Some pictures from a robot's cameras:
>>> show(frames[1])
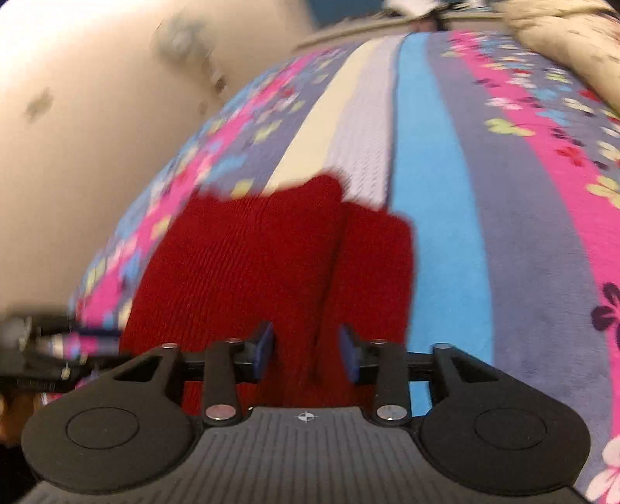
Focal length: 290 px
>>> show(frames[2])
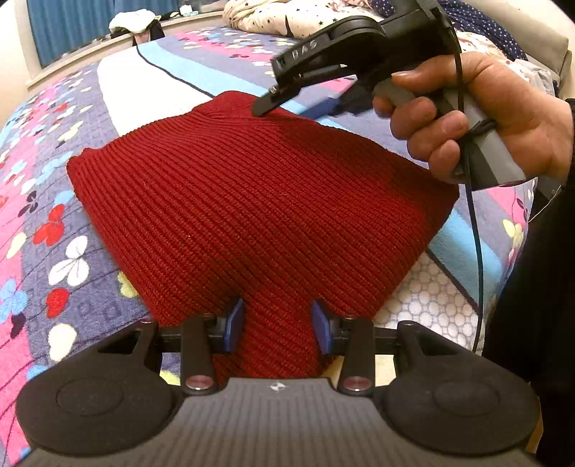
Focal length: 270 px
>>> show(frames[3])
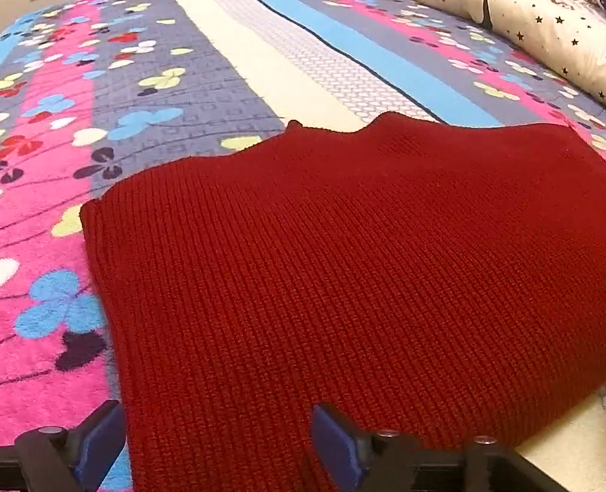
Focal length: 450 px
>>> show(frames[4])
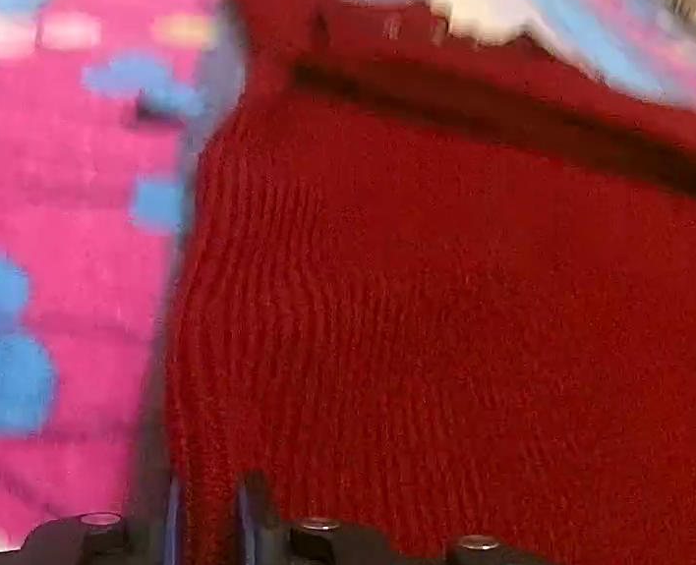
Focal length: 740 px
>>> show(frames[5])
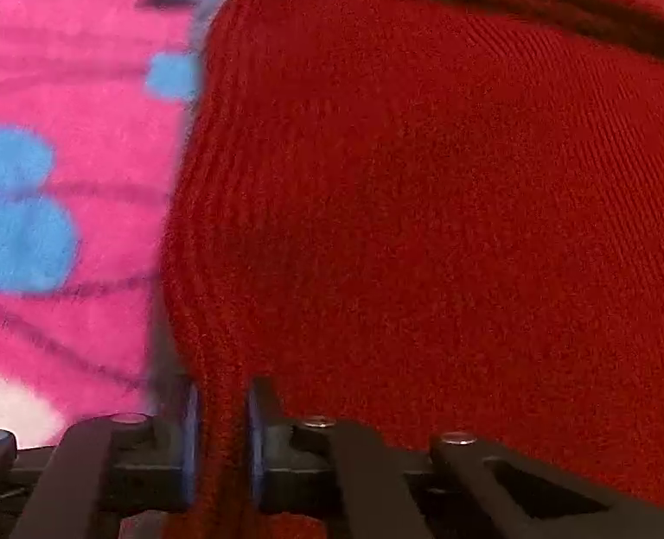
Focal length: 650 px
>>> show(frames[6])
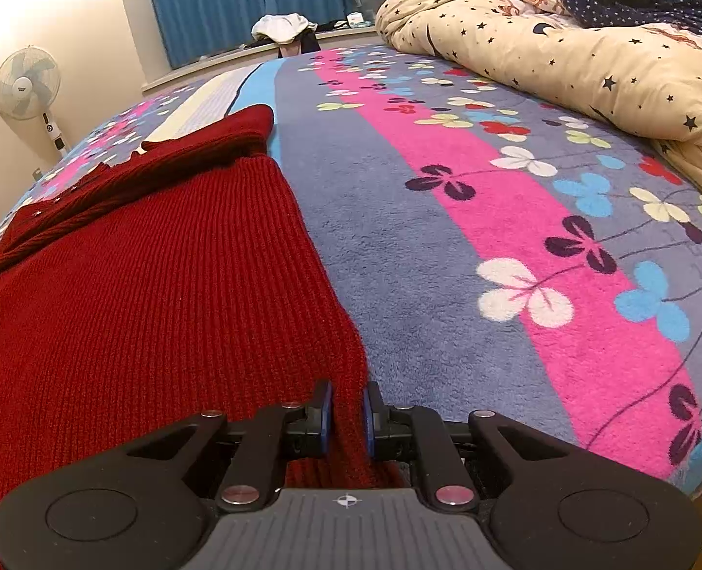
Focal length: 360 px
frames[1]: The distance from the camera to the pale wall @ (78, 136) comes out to 105.8 centimeters.
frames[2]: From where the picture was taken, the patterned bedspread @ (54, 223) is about 26.3 centimeters away.
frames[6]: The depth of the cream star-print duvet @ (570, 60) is 41.7 centimeters.
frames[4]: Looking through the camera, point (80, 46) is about 39.3 centimeters away.
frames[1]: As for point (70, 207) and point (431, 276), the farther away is point (70, 207).
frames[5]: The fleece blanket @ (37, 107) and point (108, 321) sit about 10.6 centimeters from each other.
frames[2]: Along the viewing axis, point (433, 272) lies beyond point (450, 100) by 9.2 centimeters.
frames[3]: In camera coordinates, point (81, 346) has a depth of 24.0 centimeters.
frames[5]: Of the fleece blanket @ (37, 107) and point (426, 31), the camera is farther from point (426, 31).
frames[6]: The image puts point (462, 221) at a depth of 25.9 centimeters.
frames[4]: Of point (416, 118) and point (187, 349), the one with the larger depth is point (416, 118).
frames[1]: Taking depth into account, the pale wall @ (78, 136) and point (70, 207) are 38.9 centimeters apart.
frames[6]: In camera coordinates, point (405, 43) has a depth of 103.4 centimeters.
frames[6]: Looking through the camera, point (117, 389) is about 15.5 centimeters away.
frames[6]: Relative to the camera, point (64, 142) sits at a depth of 154.6 centimeters.
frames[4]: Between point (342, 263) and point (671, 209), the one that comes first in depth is point (342, 263).
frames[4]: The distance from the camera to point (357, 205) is 31.8 centimeters.
